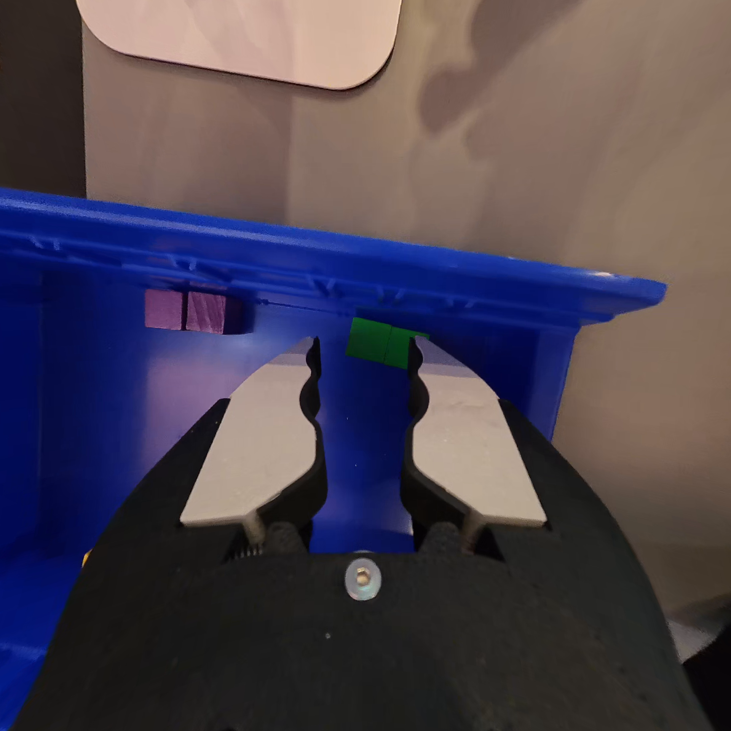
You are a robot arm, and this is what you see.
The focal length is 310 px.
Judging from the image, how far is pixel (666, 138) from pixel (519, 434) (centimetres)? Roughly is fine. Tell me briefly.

Measured in 3D, the distance from pixel (666, 138) to pixel (519, 434) is 20 centimetres.

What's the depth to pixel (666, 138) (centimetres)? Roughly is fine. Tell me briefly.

The distance from the camera to pixel (666, 138) is 16 centimetres.

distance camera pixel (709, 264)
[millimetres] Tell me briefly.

Pixel (709, 264) lies at roughly 168 millimetres from the camera.

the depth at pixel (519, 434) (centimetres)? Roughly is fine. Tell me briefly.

Pixel (519, 434) sits 8 centimetres from the camera.

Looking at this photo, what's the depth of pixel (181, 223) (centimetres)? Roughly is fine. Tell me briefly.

The z-distance from the camera to pixel (181, 223) is 8 centimetres.

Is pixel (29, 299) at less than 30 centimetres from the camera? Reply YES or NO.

YES

